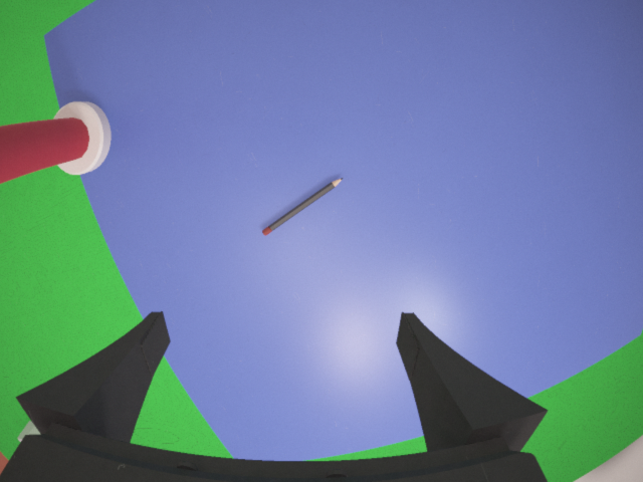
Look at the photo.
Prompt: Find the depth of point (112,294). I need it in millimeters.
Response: 1331 millimeters

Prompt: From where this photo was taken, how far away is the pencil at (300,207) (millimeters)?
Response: 361 millimeters

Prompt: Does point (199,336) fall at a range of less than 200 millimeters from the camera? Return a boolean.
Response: false

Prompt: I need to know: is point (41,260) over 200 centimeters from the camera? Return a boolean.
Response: false

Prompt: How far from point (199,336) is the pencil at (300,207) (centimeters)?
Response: 23.3 centimeters

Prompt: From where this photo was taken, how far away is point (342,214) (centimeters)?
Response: 37.3 centimeters

